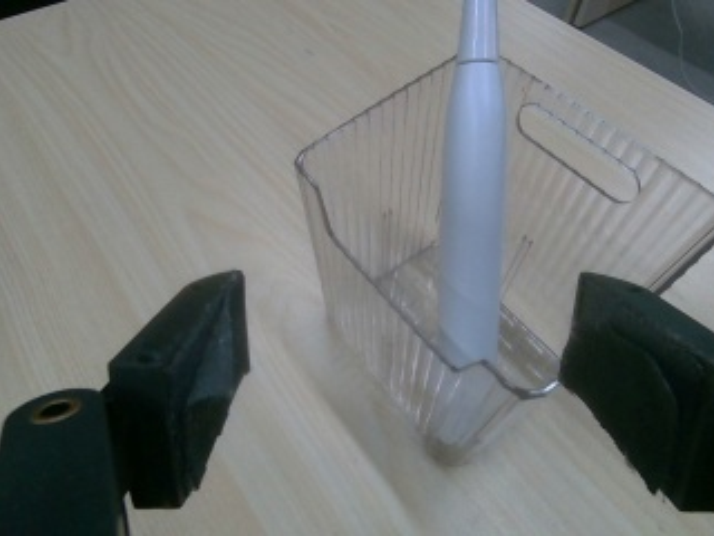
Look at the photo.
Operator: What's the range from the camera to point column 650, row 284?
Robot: Roughly 0.171 m.
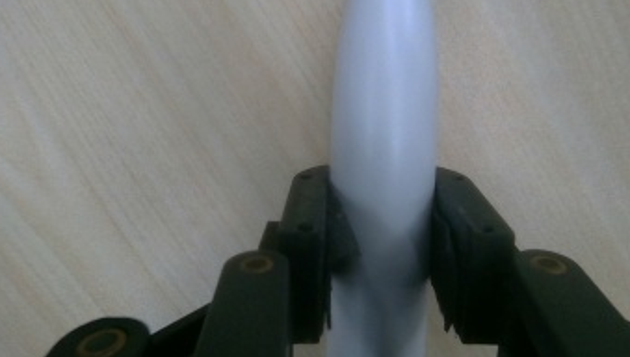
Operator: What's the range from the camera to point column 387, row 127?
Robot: Roughly 0.081 m.
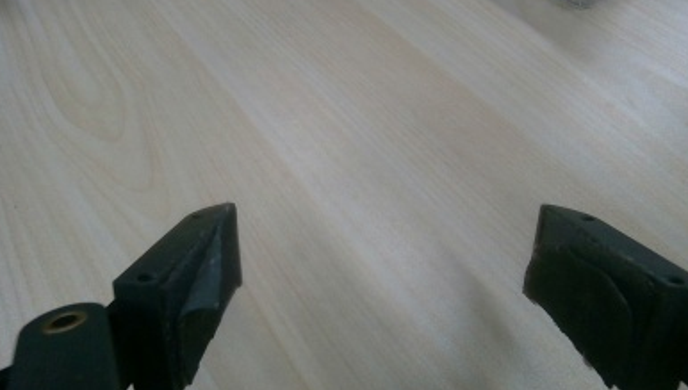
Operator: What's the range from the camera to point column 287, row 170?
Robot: Roughly 0.147 m.
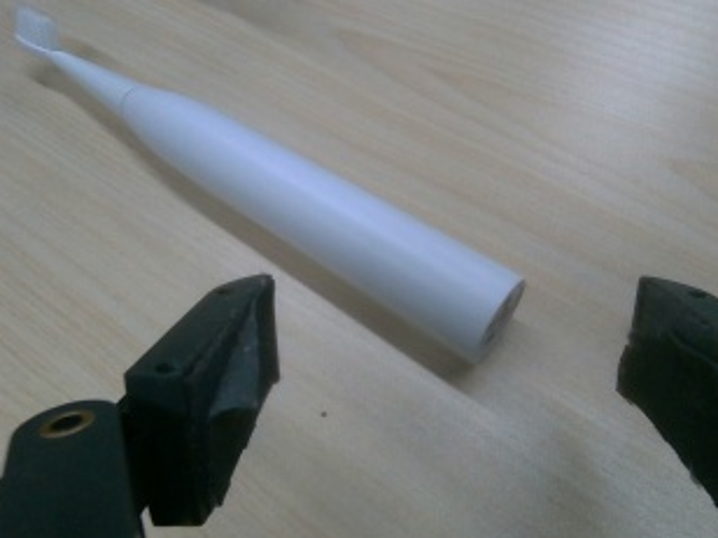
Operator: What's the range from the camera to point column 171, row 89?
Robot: Roughly 0.213 m.
